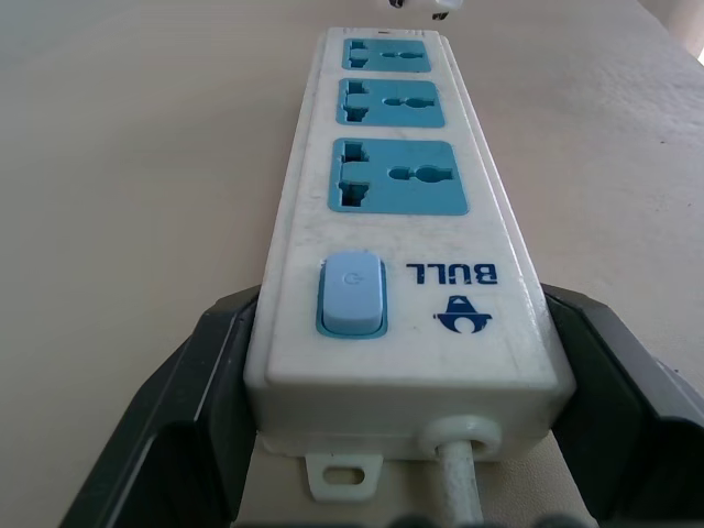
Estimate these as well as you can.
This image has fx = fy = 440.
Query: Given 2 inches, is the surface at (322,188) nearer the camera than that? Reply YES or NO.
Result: NO
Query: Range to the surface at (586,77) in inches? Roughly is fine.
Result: 9
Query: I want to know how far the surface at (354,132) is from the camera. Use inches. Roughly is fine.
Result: 5
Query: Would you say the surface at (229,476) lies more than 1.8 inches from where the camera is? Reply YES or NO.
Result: YES
